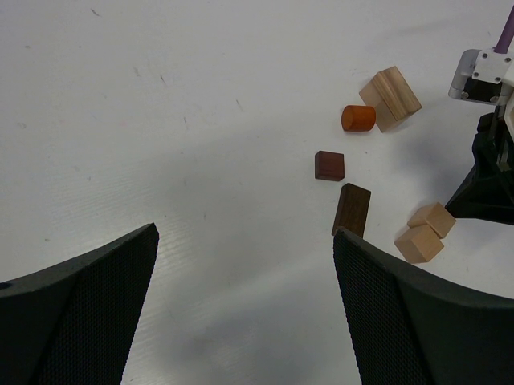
i need the depth for the dark brown block at (x=354, y=198)
1) 13 inches
2) 9 inches
Answer: 1) 13 inches
For a 2 inches opening, is the small dark red-brown cube at (x=329, y=164) narrow enough?
1) No
2) Yes
Answer: 2) Yes
At what distance from the camera does the small dark red-brown cube at (x=329, y=164) appear?
1) 14 inches
2) 3 inches
3) 6 inches
Answer: 1) 14 inches
